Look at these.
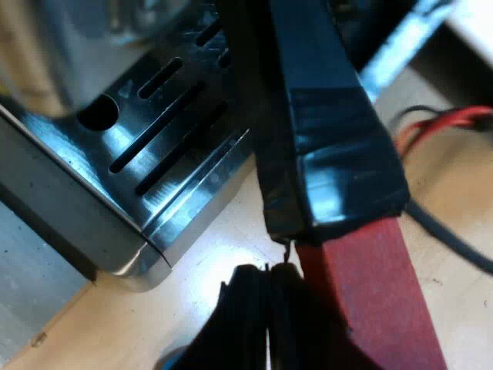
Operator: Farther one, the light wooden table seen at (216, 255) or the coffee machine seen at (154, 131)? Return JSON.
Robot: {"value": "light wooden table"}
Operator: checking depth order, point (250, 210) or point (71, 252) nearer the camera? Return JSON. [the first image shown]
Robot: {"value": "point (71, 252)"}
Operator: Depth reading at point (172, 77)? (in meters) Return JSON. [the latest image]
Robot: {"value_m": 0.24}
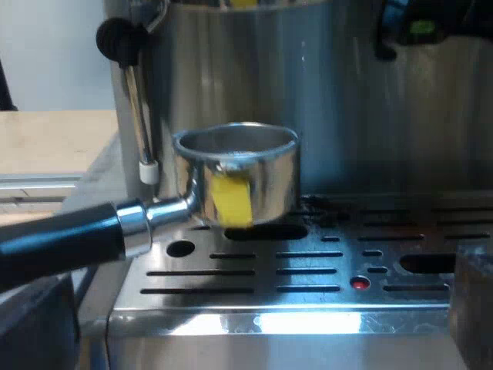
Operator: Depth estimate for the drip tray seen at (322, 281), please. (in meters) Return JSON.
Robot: {"value_m": 0.28}
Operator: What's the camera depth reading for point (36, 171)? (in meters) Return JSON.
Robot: {"value_m": 0.54}
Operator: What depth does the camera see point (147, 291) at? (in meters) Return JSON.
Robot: {"value_m": 0.28}
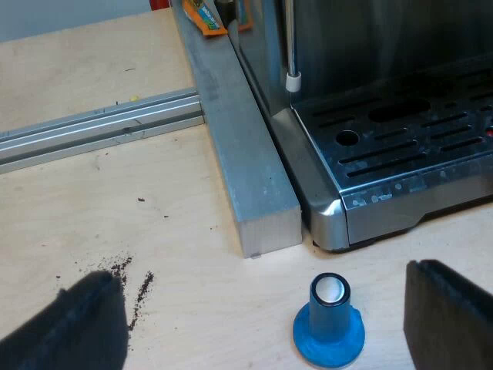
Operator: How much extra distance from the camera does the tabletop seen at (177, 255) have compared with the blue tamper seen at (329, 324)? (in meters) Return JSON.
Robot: {"value_m": 0.10}
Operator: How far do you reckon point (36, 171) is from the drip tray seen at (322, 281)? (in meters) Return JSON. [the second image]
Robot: {"value_m": 0.40}
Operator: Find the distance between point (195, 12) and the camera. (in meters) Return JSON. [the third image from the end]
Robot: {"value_m": 0.25}
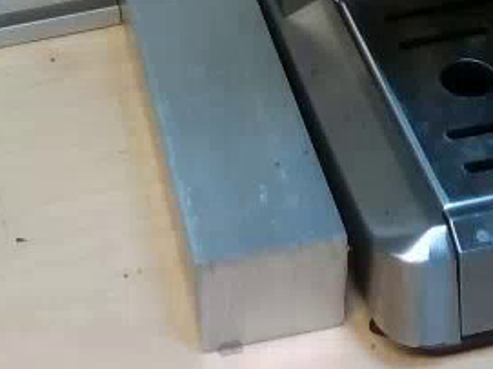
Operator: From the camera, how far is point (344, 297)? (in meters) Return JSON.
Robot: {"value_m": 0.38}
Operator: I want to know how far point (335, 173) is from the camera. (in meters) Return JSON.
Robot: {"value_m": 0.38}
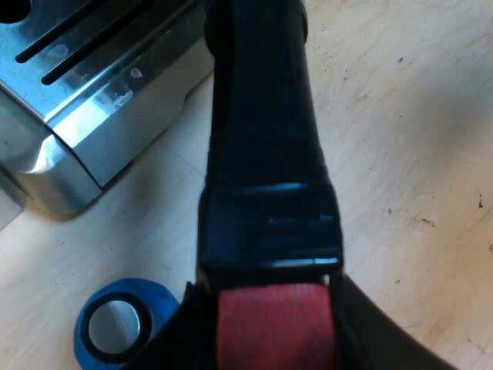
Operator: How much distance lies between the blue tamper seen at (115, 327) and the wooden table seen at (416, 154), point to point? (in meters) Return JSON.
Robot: {"value_m": 0.21}
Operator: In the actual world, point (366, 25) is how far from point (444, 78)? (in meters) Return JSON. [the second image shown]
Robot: {"value_m": 0.06}
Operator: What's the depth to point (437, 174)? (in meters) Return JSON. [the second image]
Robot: {"value_m": 0.34}
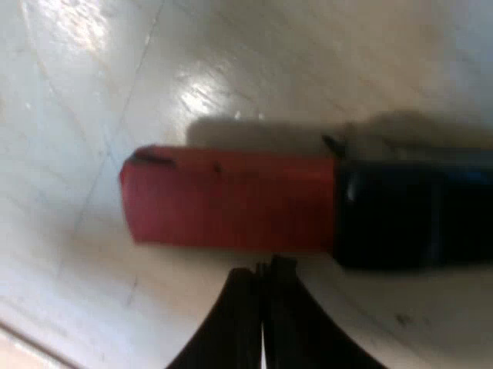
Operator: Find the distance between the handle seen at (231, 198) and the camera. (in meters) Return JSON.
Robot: {"value_m": 0.10}
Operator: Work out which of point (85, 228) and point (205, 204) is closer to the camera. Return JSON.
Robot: {"value": "point (205, 204)"}
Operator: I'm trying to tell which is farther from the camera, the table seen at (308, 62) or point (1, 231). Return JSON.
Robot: {"value": "point (1, 231)"}
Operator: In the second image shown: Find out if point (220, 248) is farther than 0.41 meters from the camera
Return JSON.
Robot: {"value": false}
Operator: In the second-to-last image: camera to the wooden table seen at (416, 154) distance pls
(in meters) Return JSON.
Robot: {"value_m": 0.29}
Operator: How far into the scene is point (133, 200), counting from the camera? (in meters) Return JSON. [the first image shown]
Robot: {"value_m": 0.22}
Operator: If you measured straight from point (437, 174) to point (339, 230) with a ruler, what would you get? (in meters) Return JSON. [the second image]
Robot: {"value_m": 0.09}
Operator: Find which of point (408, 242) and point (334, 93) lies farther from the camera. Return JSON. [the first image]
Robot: {"value": "point (408, 242)"}
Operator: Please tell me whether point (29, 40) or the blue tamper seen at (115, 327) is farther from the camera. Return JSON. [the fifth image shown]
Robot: {"value": "point (29, 40)"}
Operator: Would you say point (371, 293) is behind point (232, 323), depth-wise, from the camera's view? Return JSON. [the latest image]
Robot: {"value": true}
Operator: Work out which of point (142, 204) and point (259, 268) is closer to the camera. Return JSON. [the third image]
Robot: {"value": "point (259, 268)"}
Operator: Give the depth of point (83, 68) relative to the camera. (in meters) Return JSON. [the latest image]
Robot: {"value_m": 0.12}
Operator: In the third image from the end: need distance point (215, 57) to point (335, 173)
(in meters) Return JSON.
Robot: {"value_m": 0.07}
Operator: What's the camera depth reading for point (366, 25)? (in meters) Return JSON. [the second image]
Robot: {"value_m": 0.30}
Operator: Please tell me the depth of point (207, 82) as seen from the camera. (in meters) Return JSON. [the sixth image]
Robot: {"value_m": 0.11}
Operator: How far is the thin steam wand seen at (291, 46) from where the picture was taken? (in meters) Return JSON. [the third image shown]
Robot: {"value_m": 0.38}
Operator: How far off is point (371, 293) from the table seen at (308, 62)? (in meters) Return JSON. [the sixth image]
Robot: {"value_m": 0.06}
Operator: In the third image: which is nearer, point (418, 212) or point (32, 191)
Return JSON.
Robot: {"value": "point (418, 212)"}
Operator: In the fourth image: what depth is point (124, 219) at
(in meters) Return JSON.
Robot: {"value_m": 0.43}
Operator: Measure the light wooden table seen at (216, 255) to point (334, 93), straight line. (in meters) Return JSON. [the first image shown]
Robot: {"value_m": 0.21}
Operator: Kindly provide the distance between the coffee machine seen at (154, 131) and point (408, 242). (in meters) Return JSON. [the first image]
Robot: {"value_m": 0.19}
